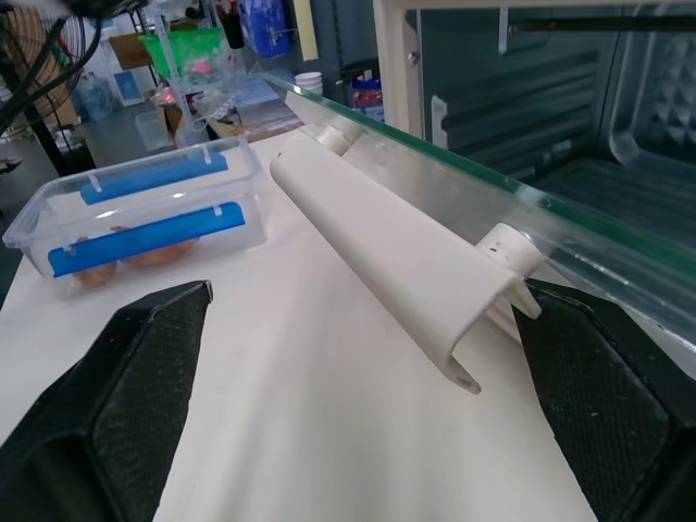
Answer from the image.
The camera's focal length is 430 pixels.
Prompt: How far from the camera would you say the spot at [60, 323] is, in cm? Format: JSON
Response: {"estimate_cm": 34.1}

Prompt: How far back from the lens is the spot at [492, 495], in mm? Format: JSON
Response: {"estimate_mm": 180}

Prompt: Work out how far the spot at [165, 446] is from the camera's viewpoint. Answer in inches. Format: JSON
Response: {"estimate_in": 3.0}

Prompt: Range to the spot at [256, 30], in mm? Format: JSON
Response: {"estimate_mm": 1067}

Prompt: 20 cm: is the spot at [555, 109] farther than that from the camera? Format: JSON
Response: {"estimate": true}

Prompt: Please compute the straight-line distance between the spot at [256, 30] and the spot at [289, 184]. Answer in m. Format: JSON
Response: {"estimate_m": 1.070}

